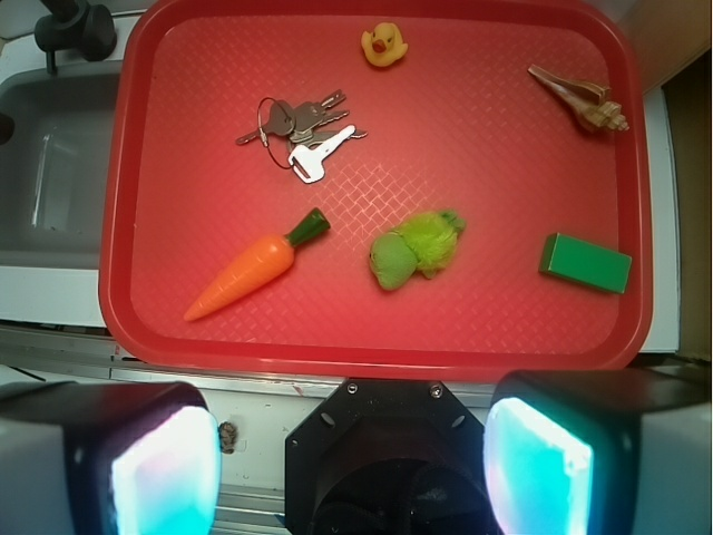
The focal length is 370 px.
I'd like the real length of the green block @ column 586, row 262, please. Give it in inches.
2.6in
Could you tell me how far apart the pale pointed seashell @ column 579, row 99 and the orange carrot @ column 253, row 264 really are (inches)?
10.9in
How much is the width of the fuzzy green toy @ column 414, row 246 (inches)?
1.7in
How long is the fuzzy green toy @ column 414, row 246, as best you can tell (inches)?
3.0in
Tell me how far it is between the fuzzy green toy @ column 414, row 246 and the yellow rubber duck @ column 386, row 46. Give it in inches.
6.0in
